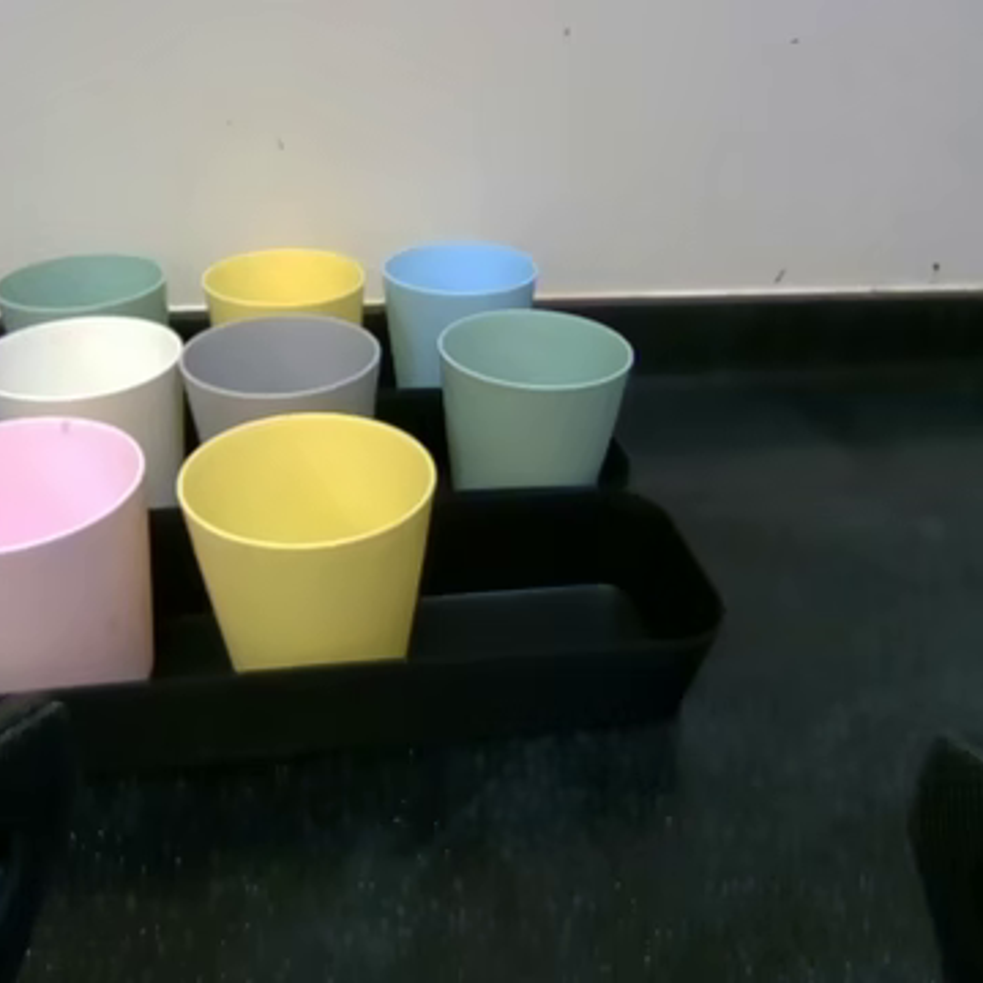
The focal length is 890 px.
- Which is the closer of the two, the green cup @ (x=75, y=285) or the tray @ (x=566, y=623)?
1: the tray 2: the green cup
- 1
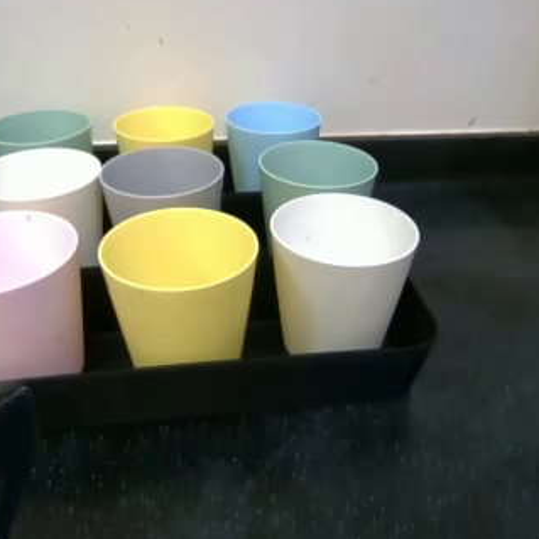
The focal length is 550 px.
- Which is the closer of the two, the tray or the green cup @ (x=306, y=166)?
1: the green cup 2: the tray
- 2
